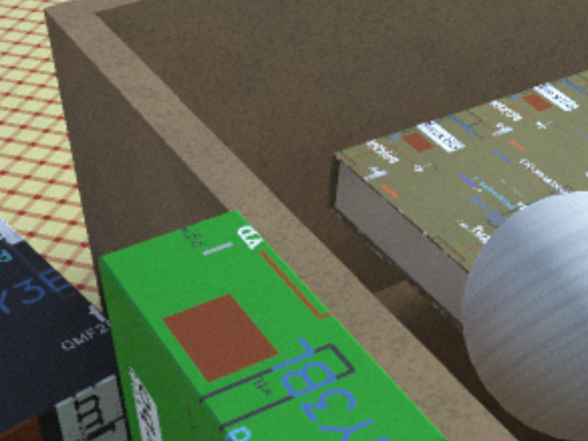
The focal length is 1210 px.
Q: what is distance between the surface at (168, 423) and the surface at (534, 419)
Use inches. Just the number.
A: 3.8
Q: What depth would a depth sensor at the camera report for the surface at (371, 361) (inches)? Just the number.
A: 9.7
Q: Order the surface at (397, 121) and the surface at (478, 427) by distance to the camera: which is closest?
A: surface at (478, 427)
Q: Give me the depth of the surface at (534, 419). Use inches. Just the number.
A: 12.0
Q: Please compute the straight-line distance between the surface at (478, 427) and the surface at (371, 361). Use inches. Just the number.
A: 1.0
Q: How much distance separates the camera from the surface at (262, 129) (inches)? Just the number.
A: 18.3
